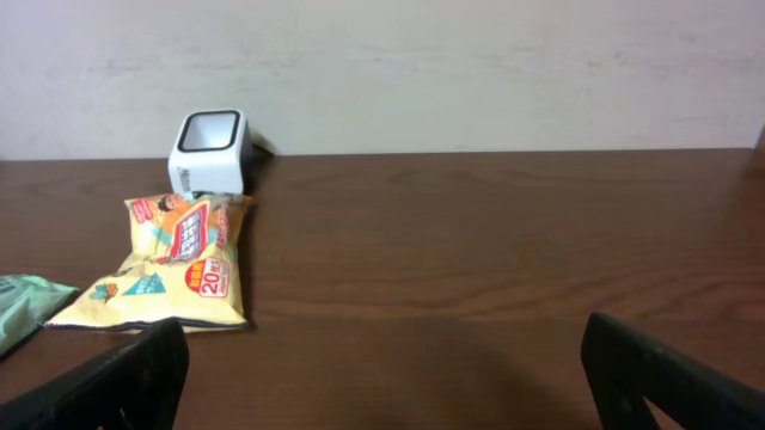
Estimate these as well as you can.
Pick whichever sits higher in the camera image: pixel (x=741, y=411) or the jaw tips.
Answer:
the jaw tips
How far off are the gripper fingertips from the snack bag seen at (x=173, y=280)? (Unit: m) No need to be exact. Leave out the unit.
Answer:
0.26
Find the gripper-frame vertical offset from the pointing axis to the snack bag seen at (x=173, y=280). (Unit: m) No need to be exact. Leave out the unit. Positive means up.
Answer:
-0.10
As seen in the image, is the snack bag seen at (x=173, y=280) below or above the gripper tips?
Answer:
above
